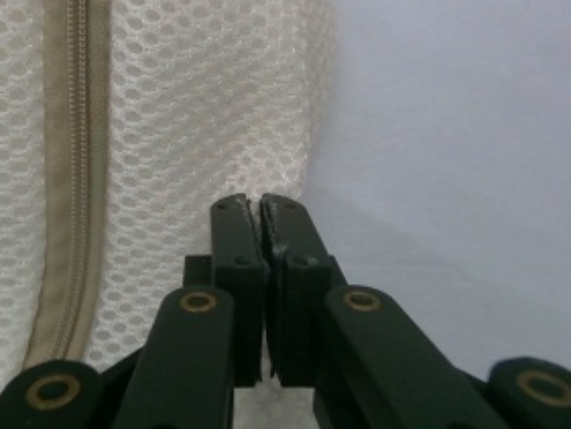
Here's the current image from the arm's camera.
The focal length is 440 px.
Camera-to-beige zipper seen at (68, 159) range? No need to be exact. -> 113 mm
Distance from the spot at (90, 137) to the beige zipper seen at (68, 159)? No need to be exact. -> 9 mm
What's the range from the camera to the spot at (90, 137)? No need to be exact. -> 112 mm
